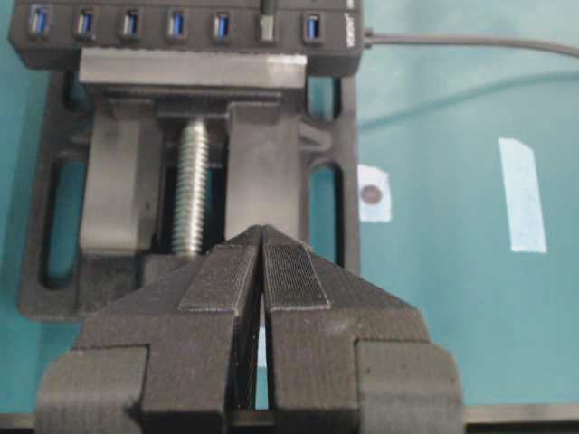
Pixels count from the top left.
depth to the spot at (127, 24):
259mm
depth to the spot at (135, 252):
254mm
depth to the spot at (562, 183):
303mm
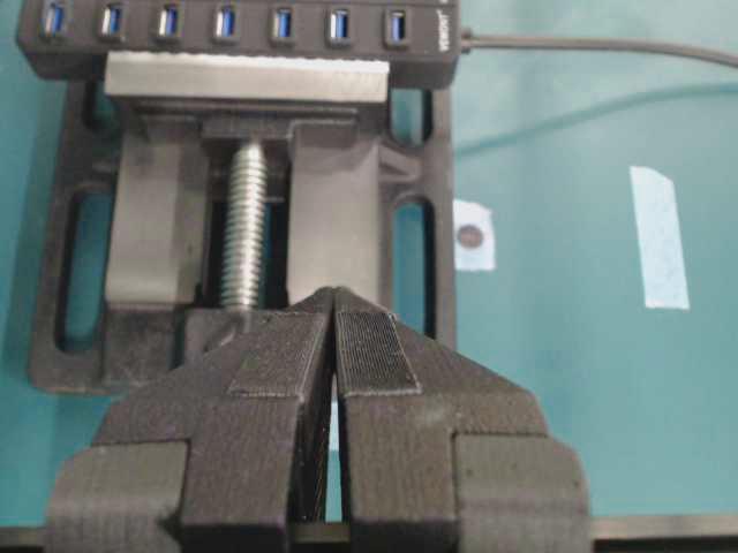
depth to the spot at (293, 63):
261mm
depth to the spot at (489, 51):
331mm
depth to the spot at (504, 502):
76mm
